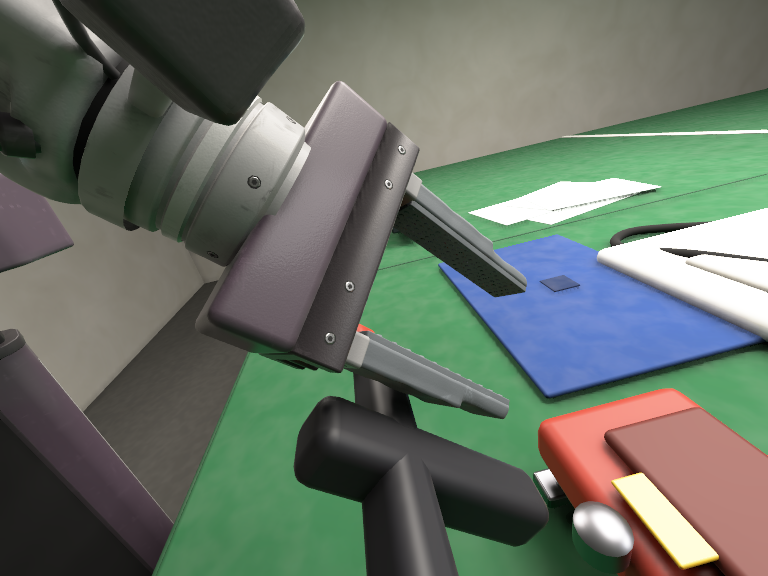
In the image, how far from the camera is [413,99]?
310.9 centimetres

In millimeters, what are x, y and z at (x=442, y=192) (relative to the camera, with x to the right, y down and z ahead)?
(299, -487, 1672)

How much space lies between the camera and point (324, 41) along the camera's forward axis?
2841 millimetres

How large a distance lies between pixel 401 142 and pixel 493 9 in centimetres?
377.9

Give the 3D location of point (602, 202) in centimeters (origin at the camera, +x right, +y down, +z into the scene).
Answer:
(67.5, -26.4, 101.2)

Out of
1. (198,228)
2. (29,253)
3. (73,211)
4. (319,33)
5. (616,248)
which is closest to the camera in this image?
(198,228)

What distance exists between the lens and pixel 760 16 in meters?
3.204

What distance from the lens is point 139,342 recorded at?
2423 mm

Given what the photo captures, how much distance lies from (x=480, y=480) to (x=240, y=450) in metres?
0.393

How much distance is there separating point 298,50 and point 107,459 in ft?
10.785

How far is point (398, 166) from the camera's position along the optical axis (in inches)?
5.77

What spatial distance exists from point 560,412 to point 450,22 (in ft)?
11.701

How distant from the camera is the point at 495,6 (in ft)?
9.505

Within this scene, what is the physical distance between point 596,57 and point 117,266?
14.989 feet

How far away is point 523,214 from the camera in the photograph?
3.474 feet

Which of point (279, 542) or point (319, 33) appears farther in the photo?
point (319, 33)

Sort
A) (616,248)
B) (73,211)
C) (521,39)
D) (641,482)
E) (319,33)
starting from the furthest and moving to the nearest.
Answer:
(521,39) → (319,33) → (73,211) → (616,248) → (641,482)

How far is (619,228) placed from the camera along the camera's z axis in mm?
819

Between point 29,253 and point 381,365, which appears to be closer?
point 381,365

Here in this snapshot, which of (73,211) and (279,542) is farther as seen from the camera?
(73,211)

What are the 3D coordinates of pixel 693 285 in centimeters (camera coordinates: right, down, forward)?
(46.3, -0.4, 49.0)

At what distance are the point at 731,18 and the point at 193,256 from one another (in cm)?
584.0

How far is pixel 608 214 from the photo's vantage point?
92.0 cm
